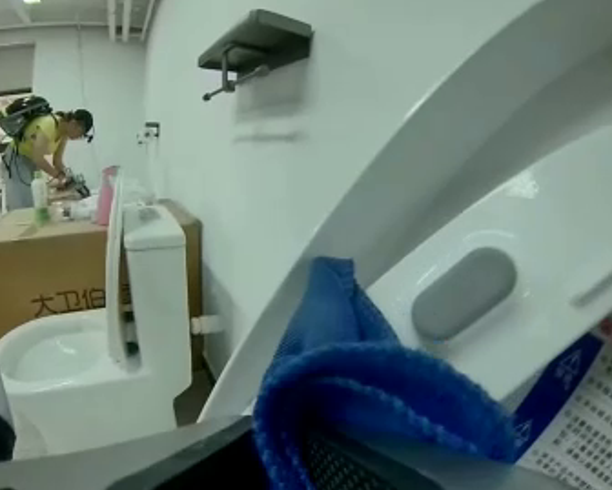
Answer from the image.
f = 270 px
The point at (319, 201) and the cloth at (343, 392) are 332 millimetres apart.
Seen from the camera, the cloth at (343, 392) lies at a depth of 84 millimetres.
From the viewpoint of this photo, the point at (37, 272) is 635 millimetres away.
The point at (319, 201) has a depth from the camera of 397 millimetres.
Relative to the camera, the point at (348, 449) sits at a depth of 68 millimetres.
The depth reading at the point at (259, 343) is 137 millimetres.
